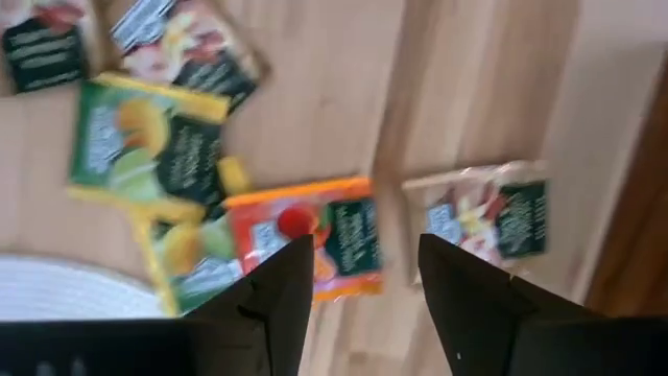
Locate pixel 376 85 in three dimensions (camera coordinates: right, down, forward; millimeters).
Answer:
(18, -52, 171)

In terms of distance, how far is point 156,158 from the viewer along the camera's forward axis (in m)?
0.166

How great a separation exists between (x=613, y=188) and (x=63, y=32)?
0.290 meters

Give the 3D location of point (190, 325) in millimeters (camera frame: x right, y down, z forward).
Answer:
(-15, 14, 34)

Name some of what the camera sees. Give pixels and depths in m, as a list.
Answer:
- pale packet (491, 218): 0.181 m
- red-orange packet (352, 236): 0.181 m

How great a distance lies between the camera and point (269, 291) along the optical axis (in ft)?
0.219

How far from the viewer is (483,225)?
7.12 inches

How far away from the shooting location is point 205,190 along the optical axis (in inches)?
6.70

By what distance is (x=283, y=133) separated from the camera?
0.174 meters

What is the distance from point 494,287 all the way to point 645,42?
7.33 inches

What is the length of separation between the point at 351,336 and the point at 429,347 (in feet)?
0.154

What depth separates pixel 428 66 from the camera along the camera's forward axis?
17.0 cm

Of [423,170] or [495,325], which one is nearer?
[495,325]

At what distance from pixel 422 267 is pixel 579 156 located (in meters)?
0.137

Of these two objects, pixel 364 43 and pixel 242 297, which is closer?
pixel 242 297

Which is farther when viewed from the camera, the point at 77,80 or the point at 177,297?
the point at 177,297

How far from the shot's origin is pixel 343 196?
0.178 metres

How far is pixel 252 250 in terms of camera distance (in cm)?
17.6
